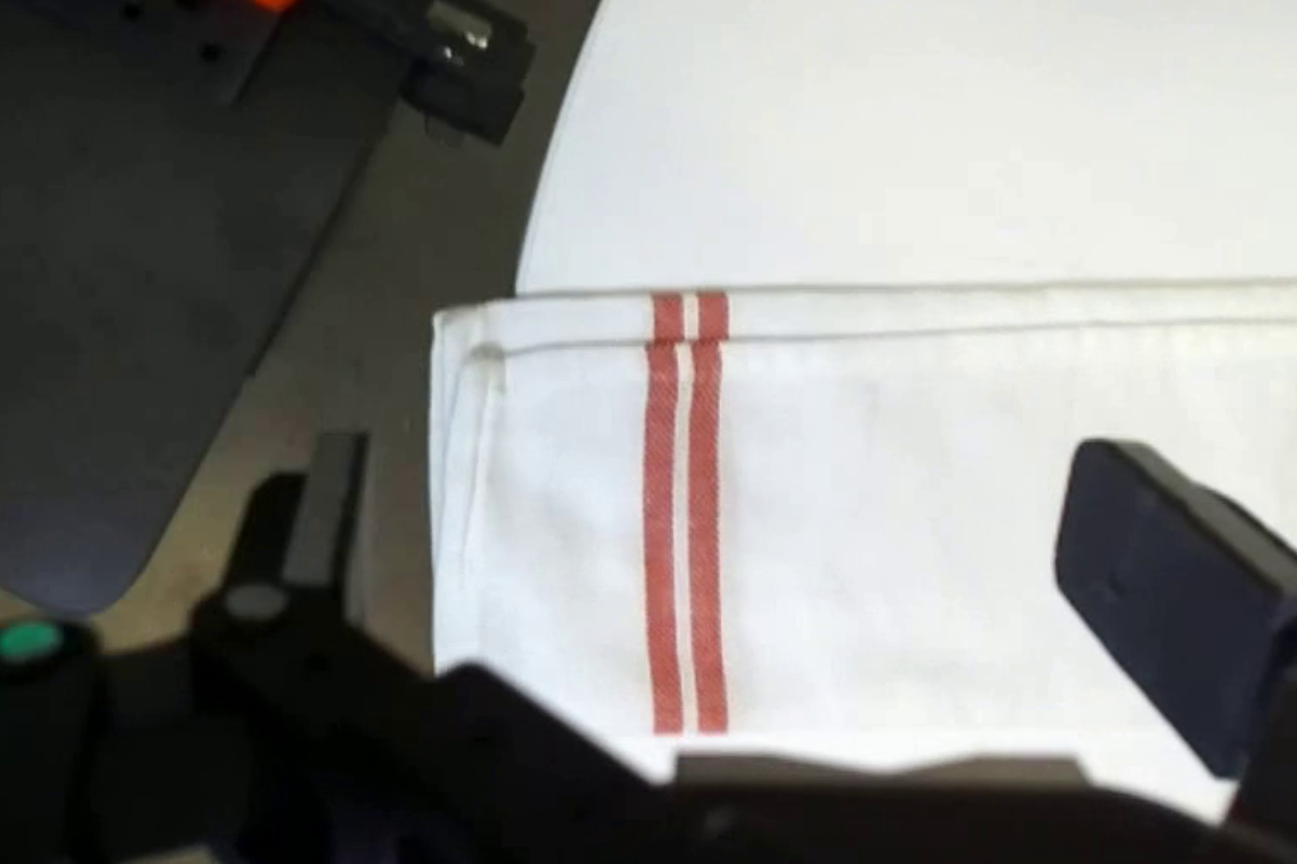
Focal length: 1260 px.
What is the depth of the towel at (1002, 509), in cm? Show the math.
Physical size: about 14.6 cm
Endpoints: (998, 289), (1007, 754)
Size in pixels = sqrt((1007 - 998)^2 + (754 - 289)^2) = 465 px
Depth = focal length * physical size / size in pixels = 1260 * 14.6 / 465 = 39.6 cm
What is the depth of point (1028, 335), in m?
0.395
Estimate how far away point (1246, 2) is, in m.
0.393
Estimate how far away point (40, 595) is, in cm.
37.9
